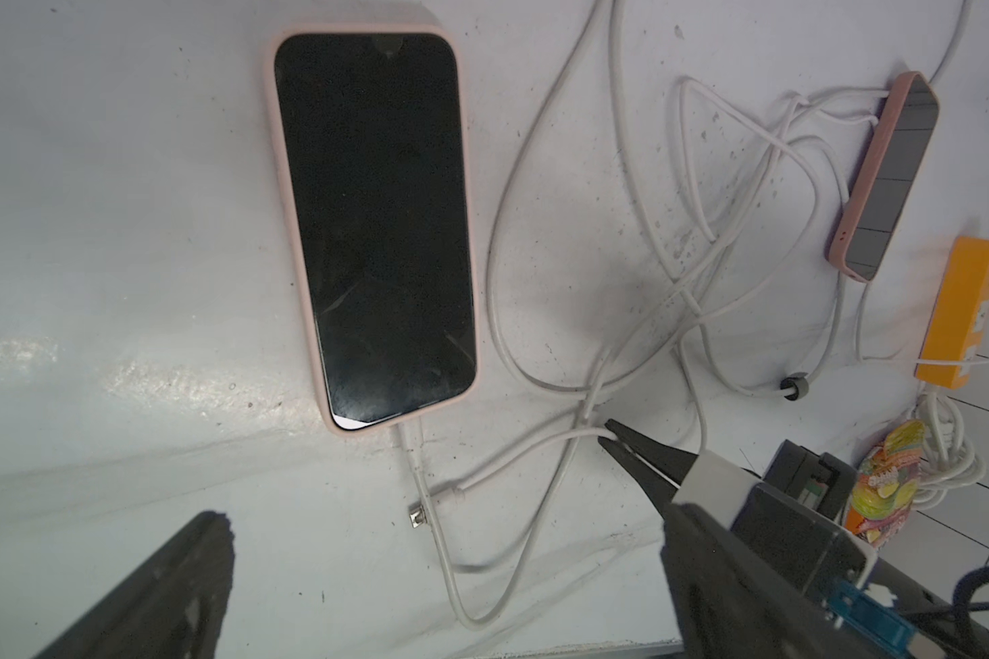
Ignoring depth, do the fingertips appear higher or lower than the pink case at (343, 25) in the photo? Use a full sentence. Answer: In the photo, the fingertips appear lower than the pink case at (343, 25).
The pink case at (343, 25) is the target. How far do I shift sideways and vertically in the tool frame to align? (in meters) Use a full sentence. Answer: In the gripper's frame, pointing the fingers straight at the pink case at (343, 25) calls for a shift of 0.031m left and 0.087m up.
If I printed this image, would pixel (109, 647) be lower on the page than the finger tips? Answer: Yes.
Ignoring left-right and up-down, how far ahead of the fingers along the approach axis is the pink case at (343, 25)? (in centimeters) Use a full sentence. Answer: The remaining forward travel before the fingers are even with the pink case at (343, 25) is 11.8cm.
